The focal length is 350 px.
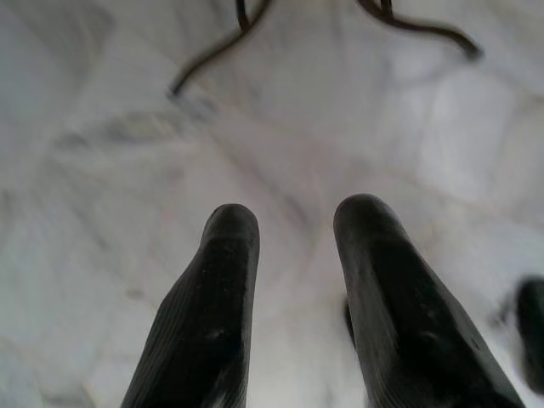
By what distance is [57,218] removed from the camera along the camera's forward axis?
0.802 metres

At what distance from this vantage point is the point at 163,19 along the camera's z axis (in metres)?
0.852

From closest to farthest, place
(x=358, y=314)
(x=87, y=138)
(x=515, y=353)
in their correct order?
(x=358, y=314) < (x=515, y=353) < (x=87, y=138)

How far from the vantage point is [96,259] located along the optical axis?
752 mm

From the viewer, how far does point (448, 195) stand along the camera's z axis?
639mm

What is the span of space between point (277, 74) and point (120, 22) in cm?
43.3

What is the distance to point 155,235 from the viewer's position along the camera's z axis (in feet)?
2.391

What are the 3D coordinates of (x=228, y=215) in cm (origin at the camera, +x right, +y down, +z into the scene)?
(-1.2, 0.3, 9.0)

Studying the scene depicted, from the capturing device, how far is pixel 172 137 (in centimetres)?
79.2

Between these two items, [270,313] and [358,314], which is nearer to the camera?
[358,314]

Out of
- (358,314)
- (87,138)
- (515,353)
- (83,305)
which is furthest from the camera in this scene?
(87,138)

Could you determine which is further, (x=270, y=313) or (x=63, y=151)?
(x=63, y=151)

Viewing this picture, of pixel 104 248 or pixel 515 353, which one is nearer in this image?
pixel 515 353

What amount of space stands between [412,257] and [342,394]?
631mm

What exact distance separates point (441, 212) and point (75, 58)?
934 millimetres

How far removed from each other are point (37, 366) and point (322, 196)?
711 mm

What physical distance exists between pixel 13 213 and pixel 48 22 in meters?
0.506

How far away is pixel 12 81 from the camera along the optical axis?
0.880 meters

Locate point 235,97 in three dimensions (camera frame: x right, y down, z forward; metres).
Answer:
(-0.087, -0.246, 0.795)

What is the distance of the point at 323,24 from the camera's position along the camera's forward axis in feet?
2.679

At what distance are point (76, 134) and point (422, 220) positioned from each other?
808 millimetres

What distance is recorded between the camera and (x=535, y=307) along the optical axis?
1.875ft

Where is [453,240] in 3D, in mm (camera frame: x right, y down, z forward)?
(331, 70, 623)
